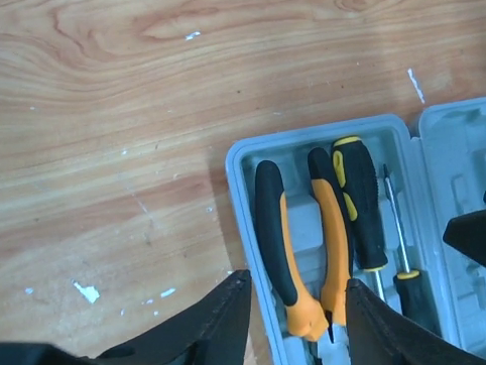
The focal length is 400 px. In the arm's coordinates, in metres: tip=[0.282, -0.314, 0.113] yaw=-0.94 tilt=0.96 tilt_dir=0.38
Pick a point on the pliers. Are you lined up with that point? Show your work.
Pliers: at (316, 321)
Going straight down, the gripper lands at: (246, 270)
Offset right in the image ~ 0.036 m
Offset up in the image ~ -0.029 m
Image right, in the arm's axes = (cos(yaw), sin(yaw)) = (cos(-0.94), sin(-0.94)) = (0.590, -0.808)
Image up, in the arm's axes = (-sin(yaw), cos(yaw)) = (0.808, 0.590)
Move = offset right * image right + offset up * image up = 0.036 * (0.590, -0.808) + (-0.029) * (0.808, 0.590) = (-0.002, -0.046) m
New position = tip + move = (0.282, -0.314) + (-0.002, -0.046) = (0.280, -0.360) m
Distance to move = sqrt((-0.002)**2 + (-0.046)**2) = 0.046 m
Lined up (within 0.02 m)? 0.046 >= 0.02, so no
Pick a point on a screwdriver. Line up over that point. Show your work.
Screwdriver: at (354, 165)
Going straight down, the gripper lands at: (246, 270)
Offset right in the image ~ 0.057 m
Offset up in the image ~ 0.063 m
Image right, in the arm's axes = (cos(yaw), sin(yaw)) = (cos(-0.94), sin(-0.94)) = (0.590, -0.808)
Image up, in the arm's axes = (-sin(yaw), cos(yaw)) = (0.808, 0.590)
Move = offset right * image right + offset up * image up = 0.057 * (0.590, -0.808) + 0.063 * (0.808, 0.590) = (0.085, -0.009) m
New position = tip + move = (0.282, -0.314) + (0.085, -0.009) = (0.367, -0.323) m
Distance to move = sqrt(0.085**2 + (-0.009)**2) = 0.085 m
Lined up before the move (within 0.02 m)? 0.085 >= 0.02, so no
